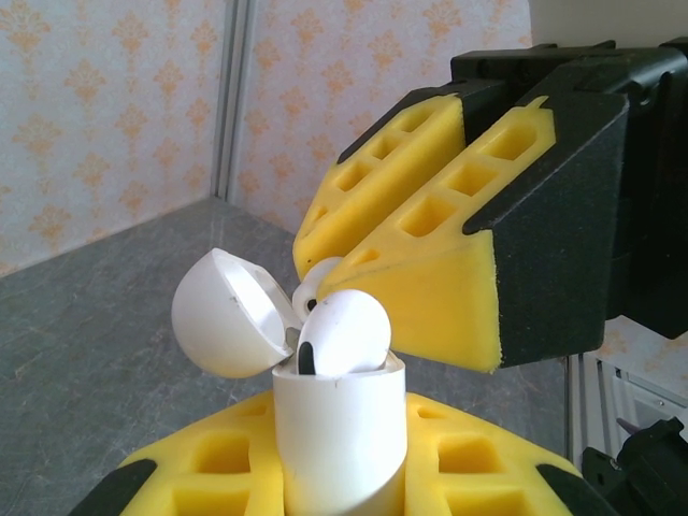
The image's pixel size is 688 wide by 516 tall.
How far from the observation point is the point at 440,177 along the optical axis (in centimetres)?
9.3

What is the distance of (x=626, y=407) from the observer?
600 mm

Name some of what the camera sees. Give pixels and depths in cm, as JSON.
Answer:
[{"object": "white earbud", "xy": [346, 333], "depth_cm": 6.5}, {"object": "charging case", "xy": [339, 419], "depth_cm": 5.7}]

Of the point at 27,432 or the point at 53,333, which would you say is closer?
the point at 27,432

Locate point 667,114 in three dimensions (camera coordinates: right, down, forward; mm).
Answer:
(67, -29, 85)

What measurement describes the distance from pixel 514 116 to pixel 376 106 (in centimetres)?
63.7

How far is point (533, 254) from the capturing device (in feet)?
0.26

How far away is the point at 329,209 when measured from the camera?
112 millimetres

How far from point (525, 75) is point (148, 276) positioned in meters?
0.58

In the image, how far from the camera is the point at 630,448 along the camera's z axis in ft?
1.24

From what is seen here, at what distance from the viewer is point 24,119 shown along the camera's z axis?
1.658ft

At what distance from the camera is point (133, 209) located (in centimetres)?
71.7

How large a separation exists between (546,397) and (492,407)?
0.330 ft

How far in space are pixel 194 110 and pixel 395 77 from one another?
355 millimetres

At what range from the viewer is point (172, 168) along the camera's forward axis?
75.8 cm

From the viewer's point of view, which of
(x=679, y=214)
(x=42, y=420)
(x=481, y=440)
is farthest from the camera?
(x=42, y=420)

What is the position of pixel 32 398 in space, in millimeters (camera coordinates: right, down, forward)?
(-298, 136, 408)

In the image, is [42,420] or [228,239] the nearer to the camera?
[42,420]
